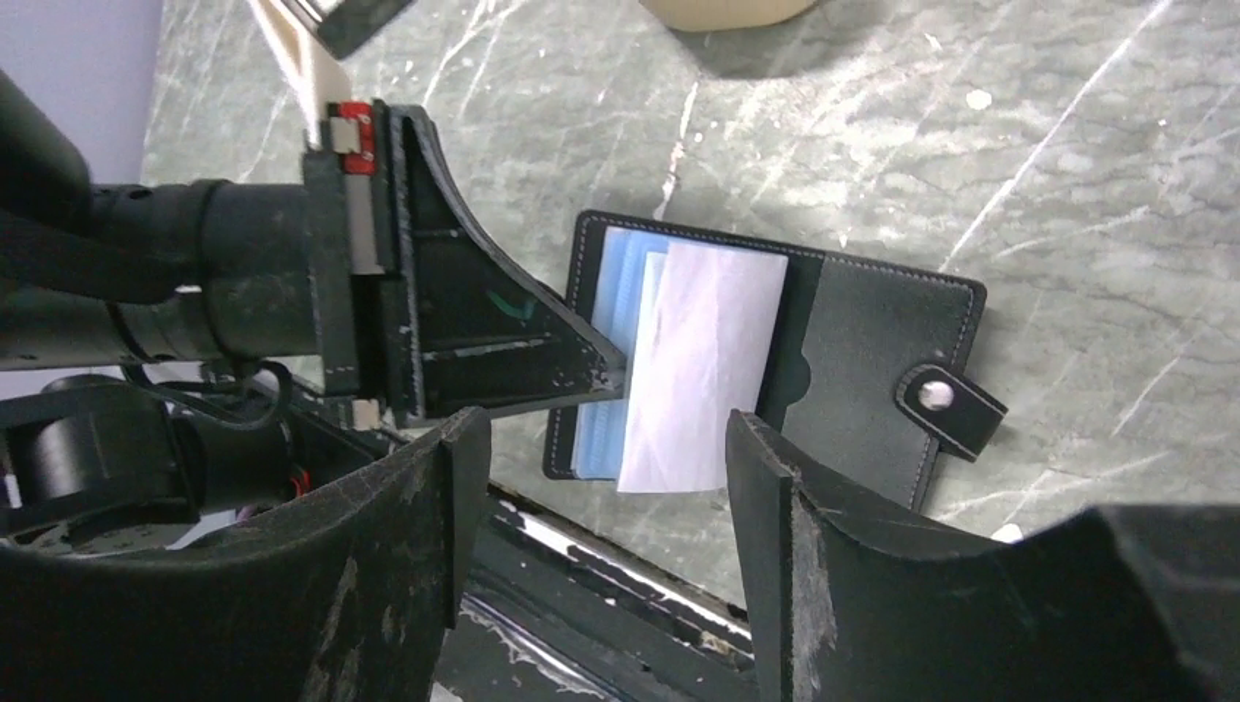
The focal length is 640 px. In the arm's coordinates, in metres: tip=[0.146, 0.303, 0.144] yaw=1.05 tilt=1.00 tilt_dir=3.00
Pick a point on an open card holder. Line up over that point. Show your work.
Open card holder: pixel (878, 351)
Going straight down, the gripper lands at: (773, 402)
Gap right in the picture ≈ 0.041 m
Gap up in the picture ≈ 0.020 m
Picture right, in the arm's axes = (cos(yaw), sin(yaw)) = (cos(1.05), sin(1.05)) = (0.498, 0.867)
Picture up, in the arm's axes = (-sin(yaw), cos(yaw)) = (-0.867, 0.498)
Move = gap right · picture right + gap up · picture up = 0.041 · (0.498, 0.867) + 0.020 · (-0.867, 0.498) = (0.003, 0.046) m
New position = tip + move = (0.146, 0.303) + (0.003, 0.046) = (0.149, 0.349) m
Distance to move = √(0.003² + 0.046²) = 0.046 m
Lined up to begin with (within 0.02 m)? 0.046 ≥ 0.02, so no
